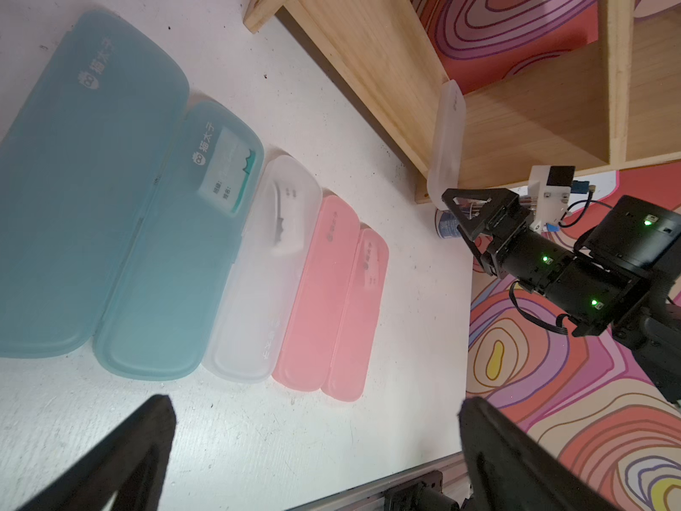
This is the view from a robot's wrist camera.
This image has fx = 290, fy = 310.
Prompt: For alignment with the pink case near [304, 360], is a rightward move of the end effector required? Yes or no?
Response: no

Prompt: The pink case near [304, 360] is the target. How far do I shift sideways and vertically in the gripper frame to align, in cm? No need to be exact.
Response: 2 cm left, 16 cm down

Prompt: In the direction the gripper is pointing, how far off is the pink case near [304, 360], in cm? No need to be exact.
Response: 17 cm

